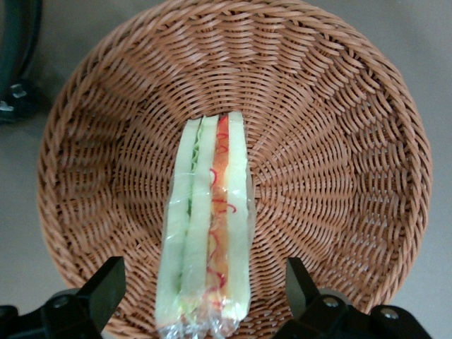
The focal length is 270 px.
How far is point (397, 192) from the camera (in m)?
0.216
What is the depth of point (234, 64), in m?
0.230
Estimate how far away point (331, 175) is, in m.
0.241
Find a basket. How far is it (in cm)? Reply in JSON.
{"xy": [338, 140], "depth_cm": 24.0}
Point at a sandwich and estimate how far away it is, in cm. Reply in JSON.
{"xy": [210, 234], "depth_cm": 15.8}
